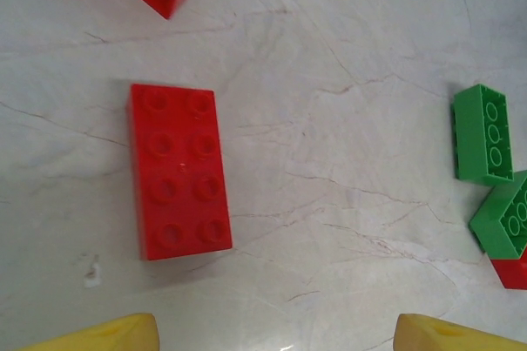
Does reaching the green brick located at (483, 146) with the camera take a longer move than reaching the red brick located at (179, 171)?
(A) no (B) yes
(B) yes
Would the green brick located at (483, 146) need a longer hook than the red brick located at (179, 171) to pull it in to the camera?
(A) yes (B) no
(A) yes
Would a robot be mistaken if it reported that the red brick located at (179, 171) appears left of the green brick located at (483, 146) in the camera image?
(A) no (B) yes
(A) no
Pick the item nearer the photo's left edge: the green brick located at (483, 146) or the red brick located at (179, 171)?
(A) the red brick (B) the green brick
(A) the red brick
